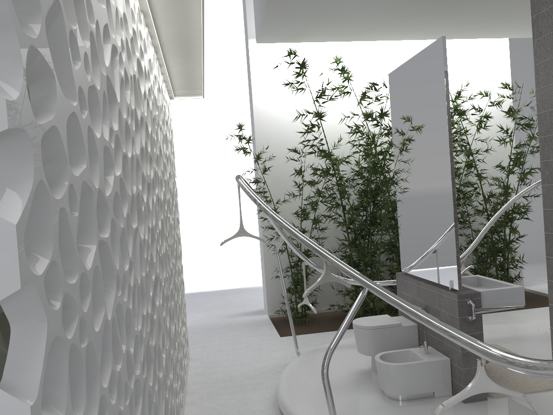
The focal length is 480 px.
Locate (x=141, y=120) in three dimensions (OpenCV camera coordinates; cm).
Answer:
(-77, -50, 273)

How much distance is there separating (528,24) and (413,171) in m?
3.88

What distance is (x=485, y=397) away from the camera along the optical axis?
147 inches

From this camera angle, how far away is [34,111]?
1036mm

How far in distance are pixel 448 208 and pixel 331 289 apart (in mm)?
4221

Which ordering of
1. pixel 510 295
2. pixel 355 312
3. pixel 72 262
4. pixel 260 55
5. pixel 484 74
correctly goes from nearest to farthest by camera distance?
pixel 72 262
pixel 355 312
pixel 510 295
pixel 260 55
pixel 484 74

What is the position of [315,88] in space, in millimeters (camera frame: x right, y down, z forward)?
(631, -1920, 7720)

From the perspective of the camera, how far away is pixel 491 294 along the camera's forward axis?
375cm

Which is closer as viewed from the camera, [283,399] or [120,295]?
[120,295]

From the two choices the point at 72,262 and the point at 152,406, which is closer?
the point at 72,262

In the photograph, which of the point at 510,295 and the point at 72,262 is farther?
the point at 510,295

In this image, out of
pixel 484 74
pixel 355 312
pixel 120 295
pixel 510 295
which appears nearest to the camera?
pixel 120 295

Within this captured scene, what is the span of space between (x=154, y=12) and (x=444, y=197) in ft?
8.48

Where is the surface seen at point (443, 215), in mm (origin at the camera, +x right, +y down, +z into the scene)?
(1355, 64, 3896)

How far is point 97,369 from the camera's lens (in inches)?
50.0

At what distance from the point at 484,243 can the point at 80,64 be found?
7.65m

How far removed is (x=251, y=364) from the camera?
17.6 feet

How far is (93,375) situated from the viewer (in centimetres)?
126

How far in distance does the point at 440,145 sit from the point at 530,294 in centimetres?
544

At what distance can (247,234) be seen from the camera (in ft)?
14.4

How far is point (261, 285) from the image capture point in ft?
33.9

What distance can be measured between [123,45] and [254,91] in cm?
553

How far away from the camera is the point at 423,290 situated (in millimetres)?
4270
